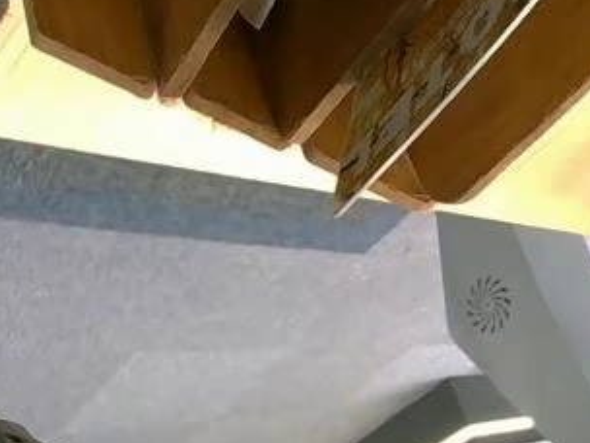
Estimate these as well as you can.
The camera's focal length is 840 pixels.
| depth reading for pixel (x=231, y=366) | 2.31 metres. |
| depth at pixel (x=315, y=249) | 2.03 metres. |
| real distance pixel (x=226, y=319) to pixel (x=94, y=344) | 0.30 metres. |
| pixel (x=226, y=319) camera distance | 2.13 metres. |
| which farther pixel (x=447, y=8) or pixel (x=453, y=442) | Pixel (x=453, y=442). |
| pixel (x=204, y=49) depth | 0.16 metres. |
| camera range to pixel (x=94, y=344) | 2.03 metres. |
